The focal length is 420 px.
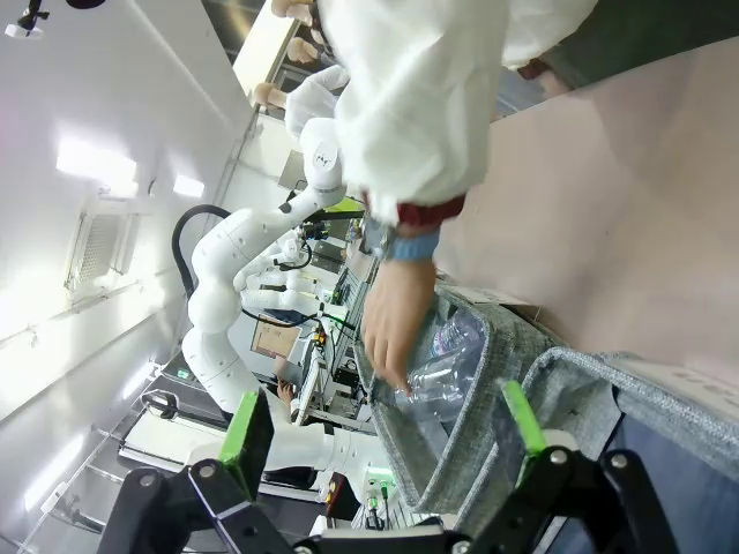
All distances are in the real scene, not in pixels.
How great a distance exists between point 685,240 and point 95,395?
12.830 ft

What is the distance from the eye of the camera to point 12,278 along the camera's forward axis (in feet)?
5.39

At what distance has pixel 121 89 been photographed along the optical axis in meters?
2.16

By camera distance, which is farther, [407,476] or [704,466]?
[407,476]

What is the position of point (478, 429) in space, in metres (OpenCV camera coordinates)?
(0.098, 0.131, 0.357)

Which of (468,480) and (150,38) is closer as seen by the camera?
(468,480)

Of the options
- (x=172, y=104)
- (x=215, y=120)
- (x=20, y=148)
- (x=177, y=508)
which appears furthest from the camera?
(x=215, y=120)

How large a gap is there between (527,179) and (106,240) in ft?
9.74

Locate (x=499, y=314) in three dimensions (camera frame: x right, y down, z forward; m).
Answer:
(0.123, 0.028, 0.387)

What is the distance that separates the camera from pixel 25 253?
1721mm

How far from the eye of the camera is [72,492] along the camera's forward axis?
0.55 meters

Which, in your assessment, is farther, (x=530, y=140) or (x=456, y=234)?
(x=456, y=234)

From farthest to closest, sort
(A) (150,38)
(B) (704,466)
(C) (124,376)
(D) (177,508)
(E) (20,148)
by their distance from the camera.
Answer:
(C) (124,376) > (A) (150,38) > (E) (20,148) > (B) (704,466) > (D) (177,508)

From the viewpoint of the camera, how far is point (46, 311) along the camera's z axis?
6.697 ft

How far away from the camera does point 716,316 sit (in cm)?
21.9

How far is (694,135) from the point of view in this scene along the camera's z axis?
26.9cm

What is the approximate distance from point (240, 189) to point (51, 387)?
11.752 ft

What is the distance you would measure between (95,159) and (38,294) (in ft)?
2.97

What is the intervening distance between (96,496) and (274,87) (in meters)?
3.56

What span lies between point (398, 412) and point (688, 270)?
1.548 ft

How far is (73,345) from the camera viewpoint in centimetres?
245.0

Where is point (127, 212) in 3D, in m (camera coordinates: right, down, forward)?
(-1.859, -0.553, 2.816)

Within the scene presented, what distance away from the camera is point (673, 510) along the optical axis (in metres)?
0.19
